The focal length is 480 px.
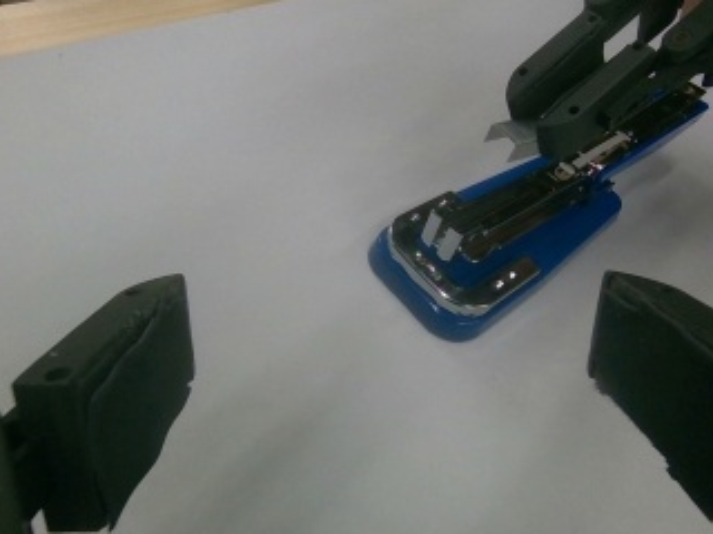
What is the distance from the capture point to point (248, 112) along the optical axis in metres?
0.25

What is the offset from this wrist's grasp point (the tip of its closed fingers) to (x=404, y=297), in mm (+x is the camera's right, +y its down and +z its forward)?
(12, 5, 77)

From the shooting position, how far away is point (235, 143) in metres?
0.23

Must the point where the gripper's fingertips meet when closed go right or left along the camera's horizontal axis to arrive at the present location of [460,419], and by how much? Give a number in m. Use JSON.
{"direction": "right", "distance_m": 0.028}

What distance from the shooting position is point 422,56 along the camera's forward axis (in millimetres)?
321

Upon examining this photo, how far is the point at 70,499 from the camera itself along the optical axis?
0.209ft

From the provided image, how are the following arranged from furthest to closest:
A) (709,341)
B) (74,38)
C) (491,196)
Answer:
(74,38), (491,196), (709,341)

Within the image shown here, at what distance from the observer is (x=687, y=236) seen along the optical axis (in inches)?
9.94

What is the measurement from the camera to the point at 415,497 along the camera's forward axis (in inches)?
5.83

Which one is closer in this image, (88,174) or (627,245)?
(88,174)

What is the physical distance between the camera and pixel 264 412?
15.5 cm

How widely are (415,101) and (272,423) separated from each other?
8.20 inches

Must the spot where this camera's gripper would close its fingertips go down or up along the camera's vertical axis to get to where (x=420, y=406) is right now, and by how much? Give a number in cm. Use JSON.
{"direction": "down", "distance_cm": 4.2}

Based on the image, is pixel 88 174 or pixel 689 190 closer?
pixel 88 174

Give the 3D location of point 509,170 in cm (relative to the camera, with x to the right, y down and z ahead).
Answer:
(7.6, -4.8, 24.2)

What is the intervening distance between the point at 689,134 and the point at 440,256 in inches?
9.88

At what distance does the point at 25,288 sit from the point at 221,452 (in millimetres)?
93

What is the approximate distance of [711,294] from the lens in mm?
228

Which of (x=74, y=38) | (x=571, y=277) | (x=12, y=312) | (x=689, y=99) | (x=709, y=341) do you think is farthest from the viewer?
(x=74, y=38)

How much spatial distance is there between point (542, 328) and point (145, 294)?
0.531 ft

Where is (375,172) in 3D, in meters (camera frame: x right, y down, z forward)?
(0.009, -0.047, 0.240)

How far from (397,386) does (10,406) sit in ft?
0.40

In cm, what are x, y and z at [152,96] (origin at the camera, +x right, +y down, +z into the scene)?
(-10.5, -8.8, 24.5)

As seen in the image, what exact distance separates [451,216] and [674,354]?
4.33 inches

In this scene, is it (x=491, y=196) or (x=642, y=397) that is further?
(x=491, y=196)

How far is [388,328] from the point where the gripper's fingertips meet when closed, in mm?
74

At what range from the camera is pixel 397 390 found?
169mm
